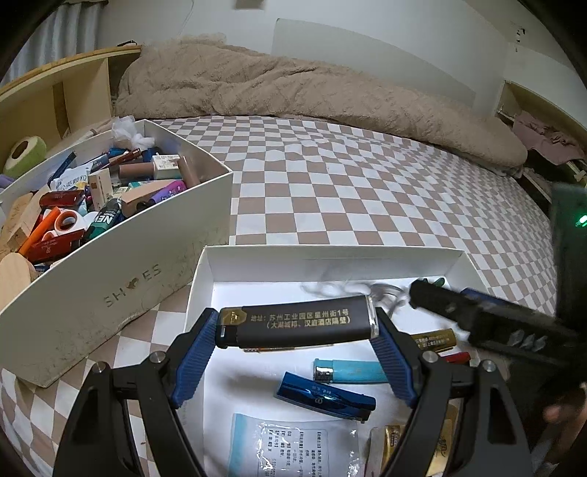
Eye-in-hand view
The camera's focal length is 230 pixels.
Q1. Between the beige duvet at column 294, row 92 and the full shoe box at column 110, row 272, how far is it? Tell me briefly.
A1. About 0.721 meters, straight-line.

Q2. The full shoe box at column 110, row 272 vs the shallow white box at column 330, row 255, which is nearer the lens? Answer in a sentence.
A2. The full shoe box is closest.

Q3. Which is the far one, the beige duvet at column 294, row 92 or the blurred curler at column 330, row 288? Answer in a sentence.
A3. The beige duvet is further.

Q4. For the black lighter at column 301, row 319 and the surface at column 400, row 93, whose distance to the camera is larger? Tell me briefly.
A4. The surface at column 400, row 93, I'd say.

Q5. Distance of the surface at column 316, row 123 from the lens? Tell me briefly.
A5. 0.604 meters or so.

